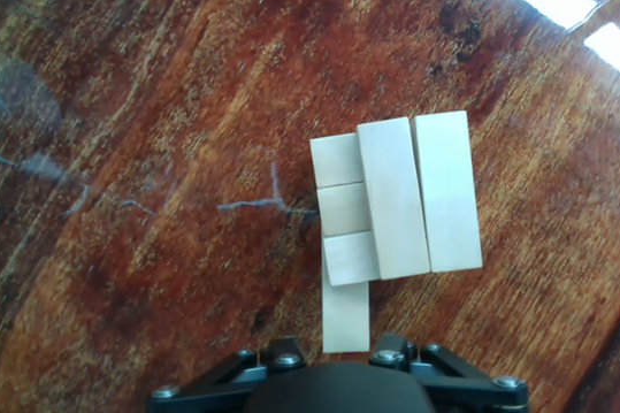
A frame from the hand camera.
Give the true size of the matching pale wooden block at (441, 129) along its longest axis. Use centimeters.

7.4 cm

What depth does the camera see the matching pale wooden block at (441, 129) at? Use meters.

0.248 m

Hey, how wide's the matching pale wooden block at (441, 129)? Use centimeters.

2.5 cm

